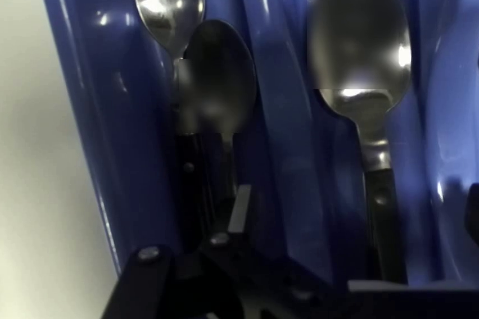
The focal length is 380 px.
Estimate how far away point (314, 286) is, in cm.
8.9
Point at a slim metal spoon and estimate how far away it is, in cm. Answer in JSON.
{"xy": [217, 57], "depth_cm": 15.9}
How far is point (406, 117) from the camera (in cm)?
16.5
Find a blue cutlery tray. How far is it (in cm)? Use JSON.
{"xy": [295, 143], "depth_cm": 16.5}
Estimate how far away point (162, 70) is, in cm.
16.9
